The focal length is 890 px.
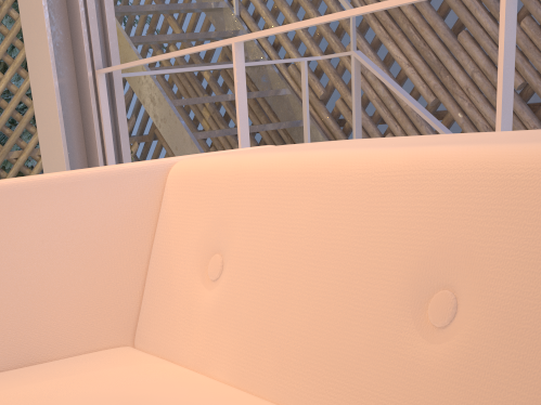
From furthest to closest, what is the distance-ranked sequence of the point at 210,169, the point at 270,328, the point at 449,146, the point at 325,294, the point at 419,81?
the point at 419,81, the point at 210,169, the point at 270,328, the point at 325,294, the point at 449,146

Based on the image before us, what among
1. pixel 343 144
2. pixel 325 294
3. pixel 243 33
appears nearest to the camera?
pixel 325 294

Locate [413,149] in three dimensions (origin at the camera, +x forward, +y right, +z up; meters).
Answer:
(0.55, 0.08, 0.03)

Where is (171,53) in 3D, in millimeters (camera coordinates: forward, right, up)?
(1753, -181, 253)

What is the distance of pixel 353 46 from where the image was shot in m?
3.23

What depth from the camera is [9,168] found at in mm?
5512

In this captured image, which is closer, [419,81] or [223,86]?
[419,81]

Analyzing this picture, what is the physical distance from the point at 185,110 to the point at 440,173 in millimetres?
3638

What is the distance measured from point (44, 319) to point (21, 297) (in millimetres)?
28

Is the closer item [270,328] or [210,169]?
[270,328]

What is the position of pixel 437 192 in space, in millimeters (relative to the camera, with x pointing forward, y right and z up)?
(510, 88, 2)

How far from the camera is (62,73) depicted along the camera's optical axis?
6.84 feet

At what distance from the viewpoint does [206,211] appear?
71 centimetres

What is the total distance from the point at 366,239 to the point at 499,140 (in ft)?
0.28

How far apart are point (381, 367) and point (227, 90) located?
349 cm

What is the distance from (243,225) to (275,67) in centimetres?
294

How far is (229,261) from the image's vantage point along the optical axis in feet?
2.20

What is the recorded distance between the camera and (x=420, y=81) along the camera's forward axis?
307cm

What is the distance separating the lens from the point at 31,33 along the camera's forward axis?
2.07m

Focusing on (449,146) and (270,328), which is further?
(270,328)

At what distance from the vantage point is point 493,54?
2.85 m

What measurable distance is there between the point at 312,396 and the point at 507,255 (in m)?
0.16

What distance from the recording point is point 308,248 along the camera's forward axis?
59 centimetres
